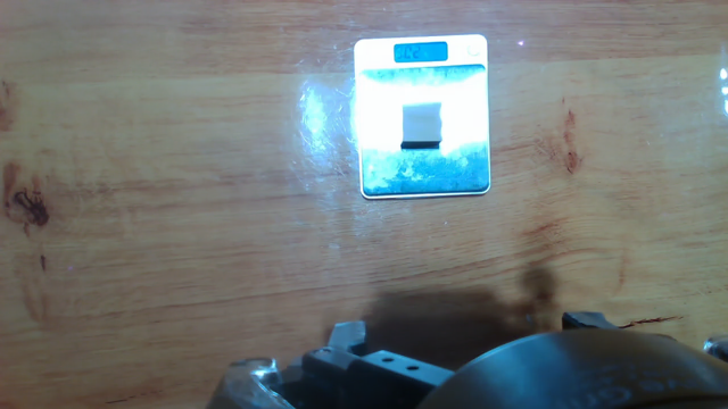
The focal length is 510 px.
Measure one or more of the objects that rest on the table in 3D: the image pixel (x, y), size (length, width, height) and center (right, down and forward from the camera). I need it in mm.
1. white digital scale: [421, 109]; [128, 107, 44]; [46, -70, 402] mm

